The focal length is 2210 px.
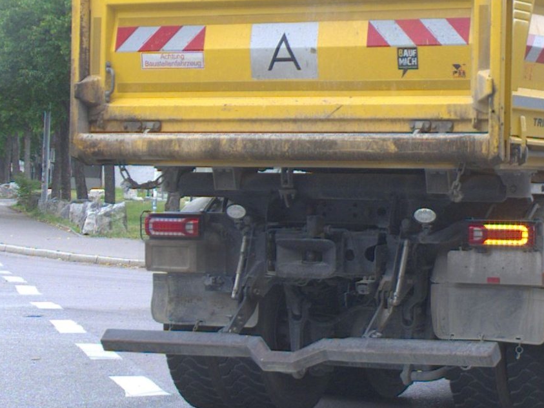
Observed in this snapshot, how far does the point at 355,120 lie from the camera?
1122 cm

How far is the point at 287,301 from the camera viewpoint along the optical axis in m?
12.7

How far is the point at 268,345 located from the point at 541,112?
237 centimetres

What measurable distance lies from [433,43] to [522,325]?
1591 mm

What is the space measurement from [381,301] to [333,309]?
0.50 m

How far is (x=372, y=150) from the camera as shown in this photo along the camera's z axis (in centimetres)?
1107

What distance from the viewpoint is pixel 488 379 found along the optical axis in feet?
37.4

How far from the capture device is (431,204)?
38.1ft

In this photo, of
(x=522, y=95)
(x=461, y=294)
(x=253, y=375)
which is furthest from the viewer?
(x=253, y=375)

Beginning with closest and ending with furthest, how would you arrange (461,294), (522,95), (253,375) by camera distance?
(522,95) < (461,294) < (253,375)

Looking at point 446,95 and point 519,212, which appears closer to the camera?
point 446,95

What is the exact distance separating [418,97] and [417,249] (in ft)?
3.00

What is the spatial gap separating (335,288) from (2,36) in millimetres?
47967

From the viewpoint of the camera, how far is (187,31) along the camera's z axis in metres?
11.7

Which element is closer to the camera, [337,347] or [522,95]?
[522,95]

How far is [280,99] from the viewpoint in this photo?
11494 millimetres

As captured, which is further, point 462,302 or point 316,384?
point 316,384

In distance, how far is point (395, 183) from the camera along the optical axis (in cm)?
1320

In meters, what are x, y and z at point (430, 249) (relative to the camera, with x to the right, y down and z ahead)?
(0.83, 0.24, 11.69)

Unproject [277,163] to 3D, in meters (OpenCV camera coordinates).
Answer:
(0.03, -0.21, 11.36)

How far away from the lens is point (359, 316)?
495 inches

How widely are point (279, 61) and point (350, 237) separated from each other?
1.77 metres

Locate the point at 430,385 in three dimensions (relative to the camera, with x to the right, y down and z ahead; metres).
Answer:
(0.85, 0.98, 12.01)
